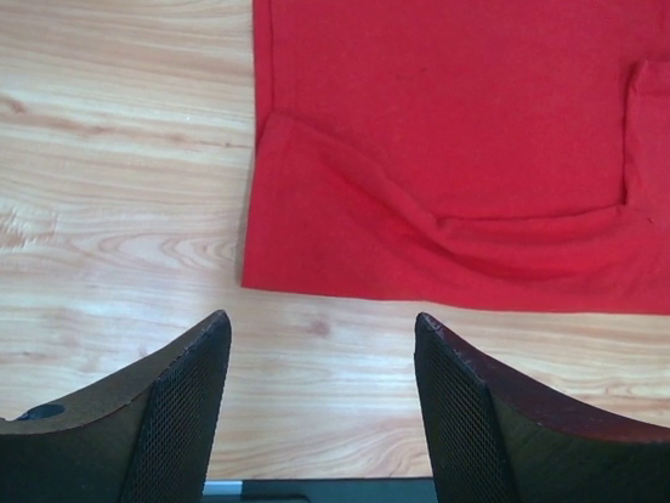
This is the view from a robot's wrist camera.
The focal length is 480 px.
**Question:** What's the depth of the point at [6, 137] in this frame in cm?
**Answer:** The point at [6, 137] is at a depth of 32 centimetres.

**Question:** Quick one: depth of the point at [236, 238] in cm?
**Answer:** The point at [236, 238] has a depth from the camera of 36 centimetres.

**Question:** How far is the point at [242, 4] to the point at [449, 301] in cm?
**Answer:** The point at [242, 4] and the point at [449, 301] are 29 centimetres apart.

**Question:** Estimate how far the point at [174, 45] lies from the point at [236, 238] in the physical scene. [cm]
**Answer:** Taking depth into account, the point at [236, 238] and the point at [174, 45] are 15 centimetres apart.

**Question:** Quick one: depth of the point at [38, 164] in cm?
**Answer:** From the lens, the point at [38, 164] is about 33 centimetres away.

